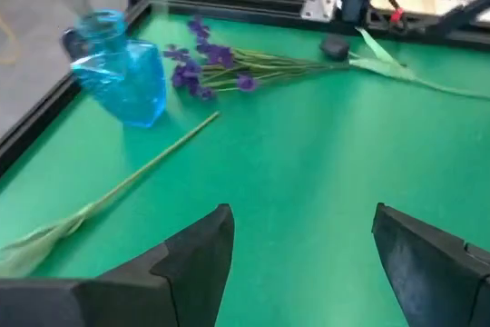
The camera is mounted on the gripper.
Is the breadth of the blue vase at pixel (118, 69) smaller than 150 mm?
yep
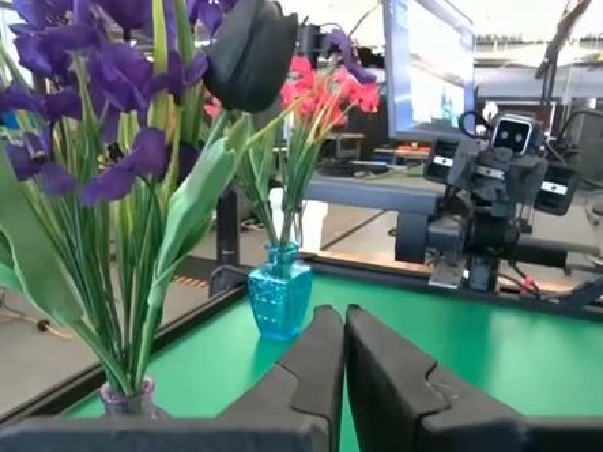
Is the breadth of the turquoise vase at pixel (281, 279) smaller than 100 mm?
yep
